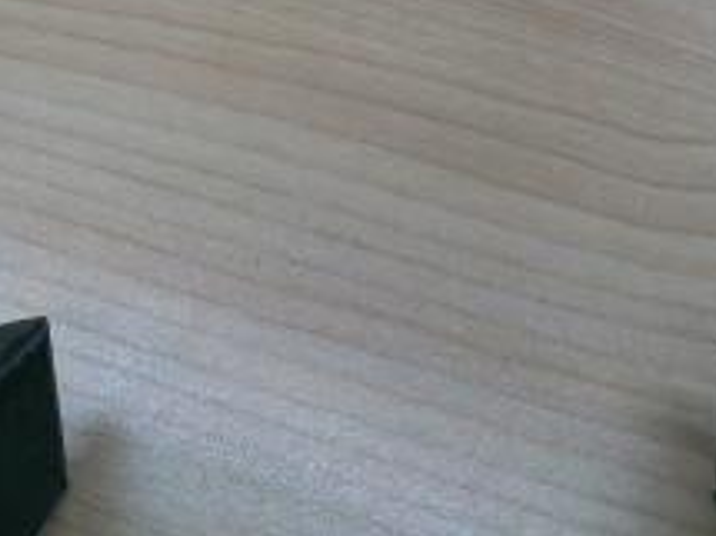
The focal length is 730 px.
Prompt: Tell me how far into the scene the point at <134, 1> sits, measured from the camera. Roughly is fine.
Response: 14 cm

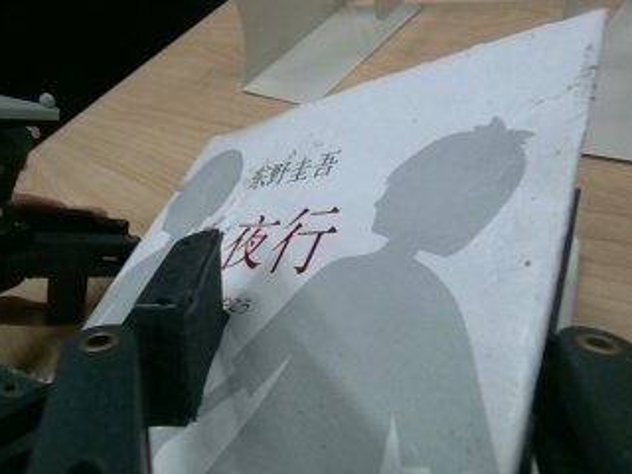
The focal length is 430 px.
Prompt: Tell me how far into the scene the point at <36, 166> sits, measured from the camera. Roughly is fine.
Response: 42 cm

